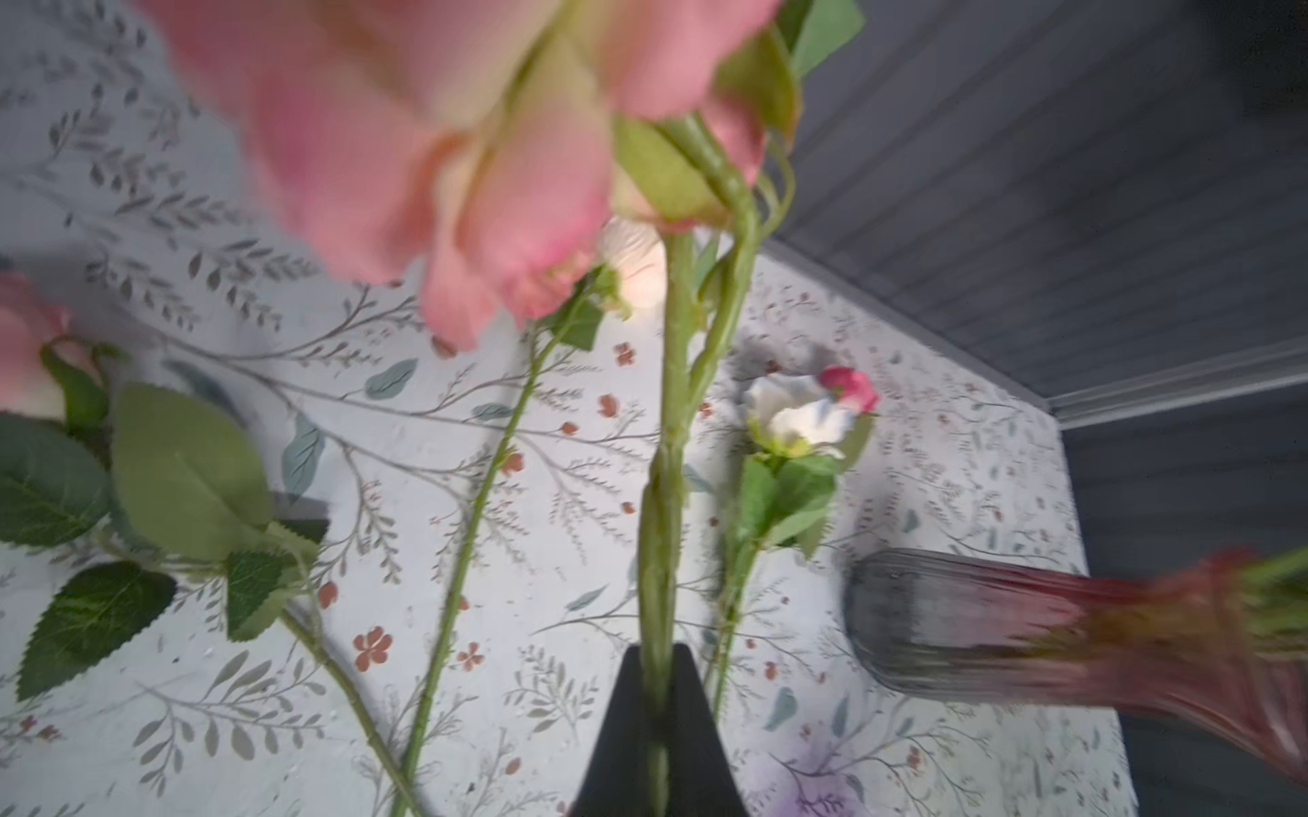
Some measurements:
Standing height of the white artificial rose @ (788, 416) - 7.0 centimeters
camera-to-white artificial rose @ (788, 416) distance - 32.1 centimeters
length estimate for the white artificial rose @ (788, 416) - 7.6 centimeters
